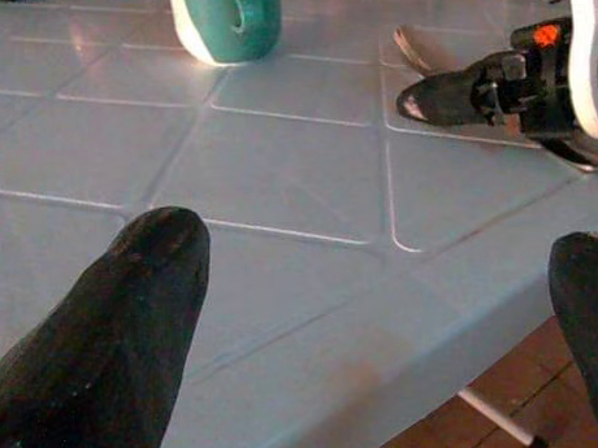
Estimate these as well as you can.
Of the two, the spot at (486, 75) and the spot at (133, 333), which one is farther back? spot at (486, 75)
delta depth the spot at (27, 12) vs the spot at (276, 256)? Answer in mm. Just the number. 314
Quick one: depth of the spot at (572, 74)? Answer in mm. Just the number. 222
Depth reading at the spot at (389, 1)? Answer in mm. Just the number. 522
Please tell me the depth of the spot at (86, 12) as seen from the camera. Answer in mm. Just the number. 511
Distance from the spot at (486, 75) to the spot at (572, 74)? Answer in mm. Just the number. 40
